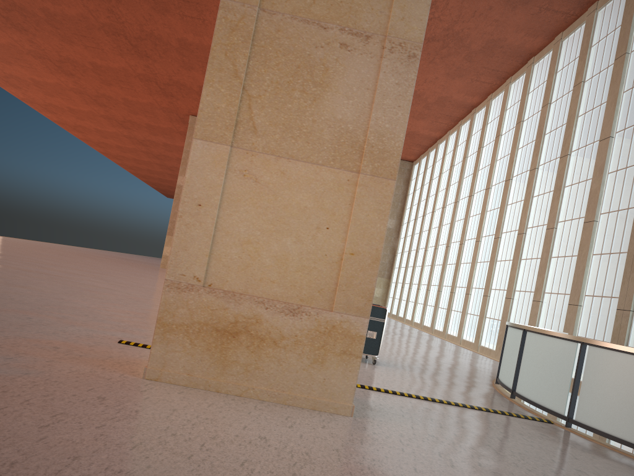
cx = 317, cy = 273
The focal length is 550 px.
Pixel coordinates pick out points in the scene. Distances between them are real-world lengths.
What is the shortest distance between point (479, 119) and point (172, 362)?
38375 mm

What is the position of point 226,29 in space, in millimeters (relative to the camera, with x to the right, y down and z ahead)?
(-1313, -3535, 7930)

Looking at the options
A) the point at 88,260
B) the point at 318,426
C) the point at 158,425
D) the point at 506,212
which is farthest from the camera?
the point at 88,260

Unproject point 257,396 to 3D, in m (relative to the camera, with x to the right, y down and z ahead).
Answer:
(-0.86, 1.77, 7.92)

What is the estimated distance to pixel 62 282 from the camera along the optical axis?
20083mm

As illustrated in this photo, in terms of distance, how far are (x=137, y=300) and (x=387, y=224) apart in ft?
43.7

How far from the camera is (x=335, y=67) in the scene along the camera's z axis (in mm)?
8055

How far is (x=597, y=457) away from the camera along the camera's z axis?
28.1ft

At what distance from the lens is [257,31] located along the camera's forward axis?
7.99 meters

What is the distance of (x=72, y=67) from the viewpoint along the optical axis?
52.3 metres

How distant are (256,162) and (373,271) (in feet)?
7.64

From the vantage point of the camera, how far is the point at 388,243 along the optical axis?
205 ft

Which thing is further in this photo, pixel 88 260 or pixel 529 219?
pixel 88 260

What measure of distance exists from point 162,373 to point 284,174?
336 centimetres

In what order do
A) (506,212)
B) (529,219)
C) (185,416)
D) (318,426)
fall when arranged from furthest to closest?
(506,212), (529,219), (318,426), (185,416)

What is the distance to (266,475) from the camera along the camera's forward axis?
5.04 meters

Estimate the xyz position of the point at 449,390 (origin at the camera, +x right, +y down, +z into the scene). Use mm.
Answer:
(3003, 2638, 12387)

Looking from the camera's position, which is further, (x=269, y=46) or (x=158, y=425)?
(x=269, y=46)

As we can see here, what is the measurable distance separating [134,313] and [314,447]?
34.1 feet

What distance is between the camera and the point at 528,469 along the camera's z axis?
23.1 feet

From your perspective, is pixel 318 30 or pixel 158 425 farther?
pixel 318 30

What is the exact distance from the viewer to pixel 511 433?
905 cm

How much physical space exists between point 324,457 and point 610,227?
19.6 metres
